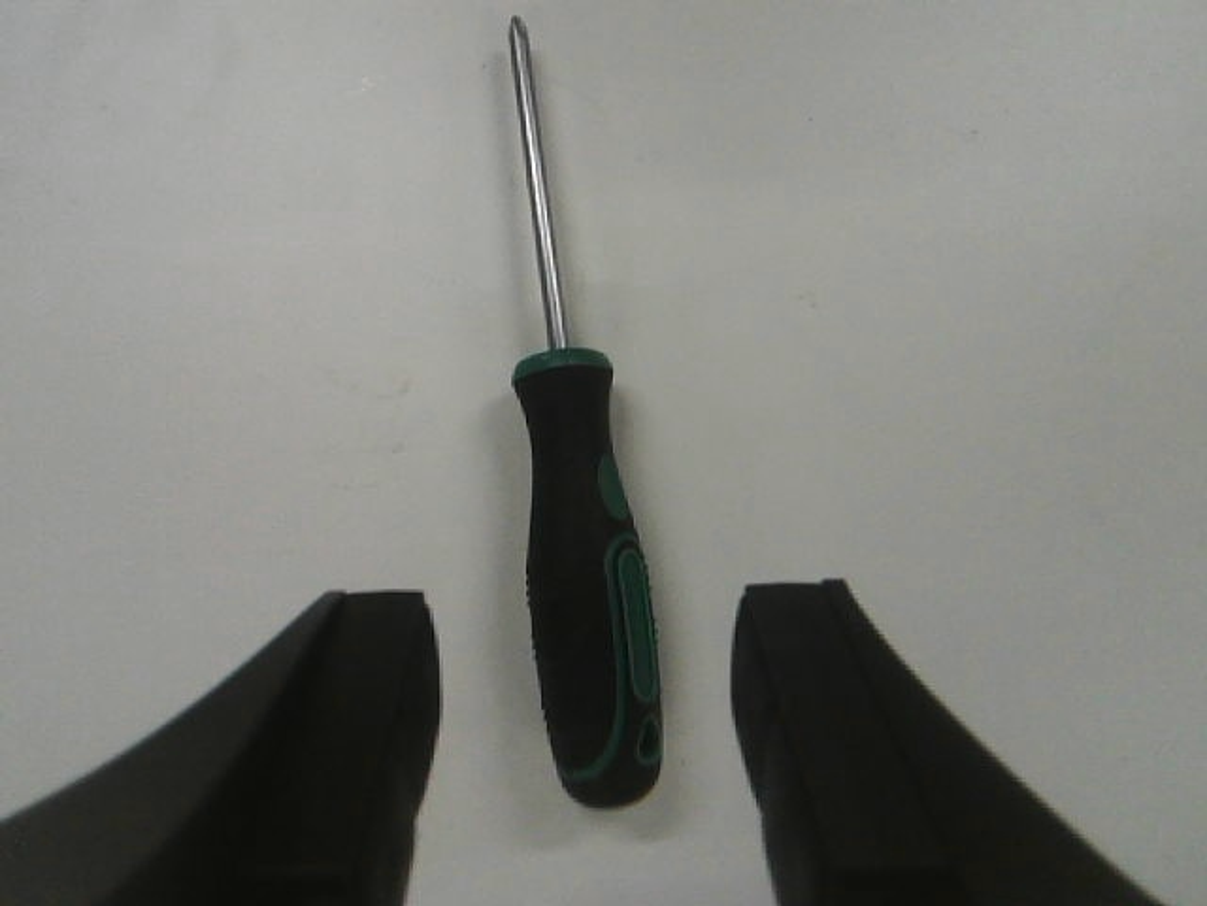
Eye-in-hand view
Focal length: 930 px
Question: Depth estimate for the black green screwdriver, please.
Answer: 22.0 centimetres.

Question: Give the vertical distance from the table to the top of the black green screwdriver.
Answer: 3.3 centimetres.

